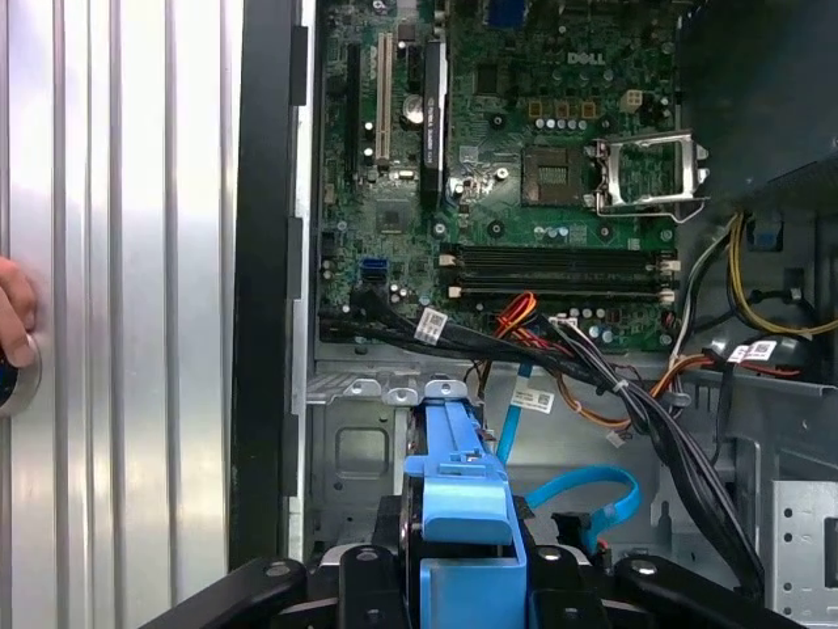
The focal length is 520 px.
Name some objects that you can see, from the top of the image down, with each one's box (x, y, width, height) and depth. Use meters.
1. green motherboard: [318, 0, 365, 353]; 0.354 m
2. metal CPU socket bracket: [585, 130, 125, 93]; 0.351 m
3. yellow wire: [728, 214, 110, 121]; 0.339 m
4. black cable bundle: [322, 291, 443, 309]; 0.248 m
5. orange wire: [495, 292, 42, 45]; 0.290 m
6. orange wire: [651, 355, 61, 42]; 0.330 m
7. orange wire: [556, 376, 74, 54]; 0.345 m

